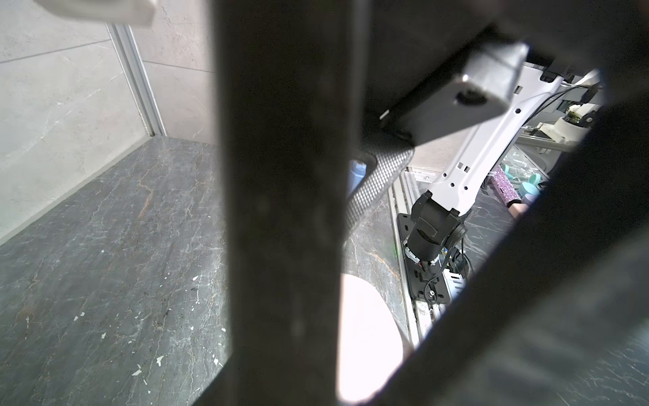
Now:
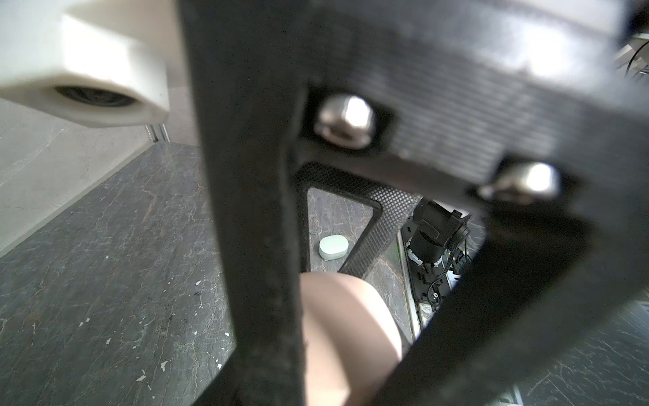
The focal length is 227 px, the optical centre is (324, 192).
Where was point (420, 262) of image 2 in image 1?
[417, 260]
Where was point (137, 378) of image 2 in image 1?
[133, 372]
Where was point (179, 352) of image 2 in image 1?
[175, 347]
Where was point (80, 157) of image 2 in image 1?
[75, 150]
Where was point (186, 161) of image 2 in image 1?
[183, 156]
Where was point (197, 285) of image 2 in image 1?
[194, 281]
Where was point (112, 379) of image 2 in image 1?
[107, 373]
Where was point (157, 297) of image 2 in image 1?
[153, 292]
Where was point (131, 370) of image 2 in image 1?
[126, 365]
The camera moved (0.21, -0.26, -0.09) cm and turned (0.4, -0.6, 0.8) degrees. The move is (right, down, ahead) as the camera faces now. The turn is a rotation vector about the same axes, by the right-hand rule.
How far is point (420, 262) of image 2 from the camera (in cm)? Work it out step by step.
Match in image 1: (417, 260)
Lens distortion: small
Without the rotation = (417, 260) rotated by (-0.4, 0.6, -0.8) degrees = (421, 261)
Disparity in x = 421 − 420 = 1 px, too small to triangulate
Estimated depth ≈ 45.7 cm
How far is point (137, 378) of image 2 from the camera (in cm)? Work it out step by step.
Match in image 1: (133, 372)
Lens distortion: small, but non-square pixels can throw off triangulation
Estimated depth ≈ 29.4 cm
